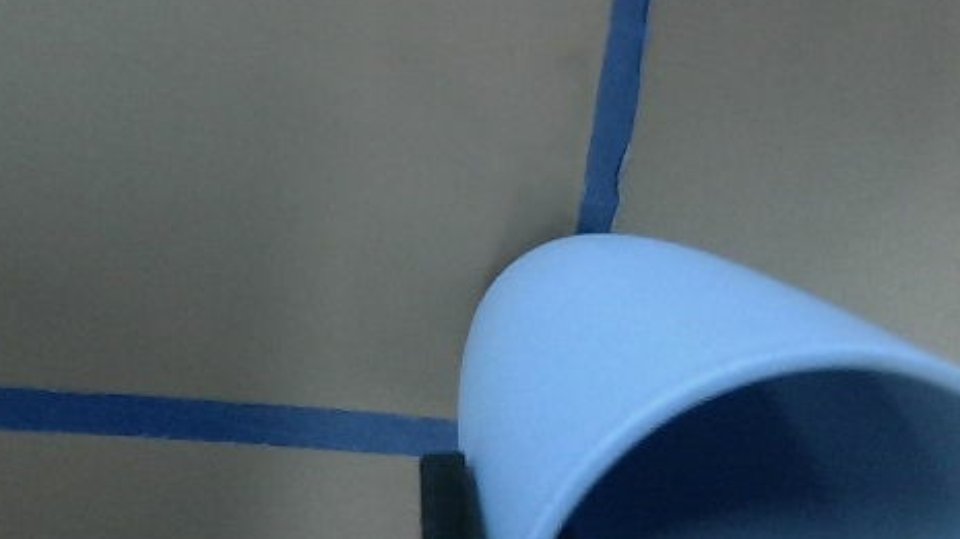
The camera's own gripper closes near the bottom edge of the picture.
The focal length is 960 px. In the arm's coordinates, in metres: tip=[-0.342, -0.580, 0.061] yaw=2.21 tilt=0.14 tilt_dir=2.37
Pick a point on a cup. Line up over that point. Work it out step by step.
Cup: pixel (890, 492)
Spot straight below the gripper: (423, 391)
Offset right in the picture ≈ 0.067 m
Offset up in the picture ≈ 0.004 m
Picture right, in the arm's axes = (cos(yaw), sin(yaw)) = (cos(2.21), sin(2.21)) = (-0.597, 0.803)
Picture up, in the arm's axes = (-sin(yaw), cos(yaw)) = (-0.803, -0.597)
Move = offset right × picture right + offset up × picture up = 0.067 × (-0.597, 0.803) + 0.004 × (-0.803, -0.597) = (-0.043, 0.051) m
Goal = tip + move = (-0.342, -0.580) + (-0.043, 0.051) = (-0.385, -0.529) m
Distance to move = √((-0.043)² + 0.051²) = 0.067 m
Lined up to begin with (within 0.02 m)? 0.067 ≥ 0.02, so no
